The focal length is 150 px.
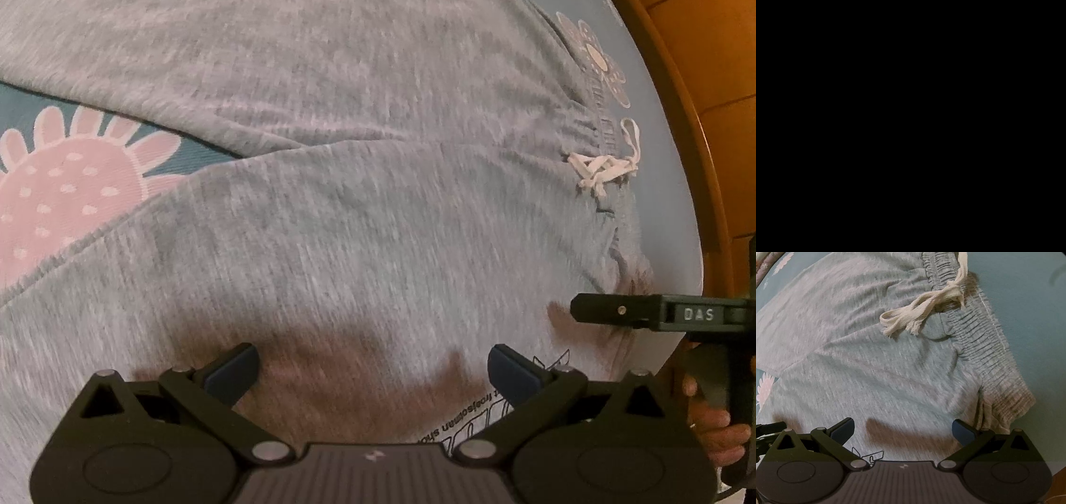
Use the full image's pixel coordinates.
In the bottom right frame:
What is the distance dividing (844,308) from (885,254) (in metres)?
0.12

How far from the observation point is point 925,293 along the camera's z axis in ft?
0.53

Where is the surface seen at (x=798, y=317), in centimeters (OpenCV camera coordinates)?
(-23.2, -13.1, 23.5)

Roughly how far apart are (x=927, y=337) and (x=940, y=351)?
23 mm

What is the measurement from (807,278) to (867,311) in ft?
0.81

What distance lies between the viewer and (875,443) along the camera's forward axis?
0.567ft

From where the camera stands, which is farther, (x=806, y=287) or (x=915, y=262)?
(x=806, y=287)

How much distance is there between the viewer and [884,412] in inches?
6.86

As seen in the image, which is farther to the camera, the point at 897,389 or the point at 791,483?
the point at 897,389

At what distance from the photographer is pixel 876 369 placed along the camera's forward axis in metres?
0.18

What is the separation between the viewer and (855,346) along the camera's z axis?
18.9 cm

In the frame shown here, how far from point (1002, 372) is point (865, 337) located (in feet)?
0.56

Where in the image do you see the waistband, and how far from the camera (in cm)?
(980,330), 15.5 cm

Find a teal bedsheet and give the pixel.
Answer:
(1030,305)

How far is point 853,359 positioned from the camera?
0.621 ft

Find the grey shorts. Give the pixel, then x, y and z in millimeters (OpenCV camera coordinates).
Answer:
(867, 358), at (-54, -24, 185)

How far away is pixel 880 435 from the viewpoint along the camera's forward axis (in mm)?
172

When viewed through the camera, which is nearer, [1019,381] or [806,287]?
[1019,381]

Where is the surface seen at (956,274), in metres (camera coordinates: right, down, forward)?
(0.063, -0.141, 0.164)

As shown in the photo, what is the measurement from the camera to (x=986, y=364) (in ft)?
0.50
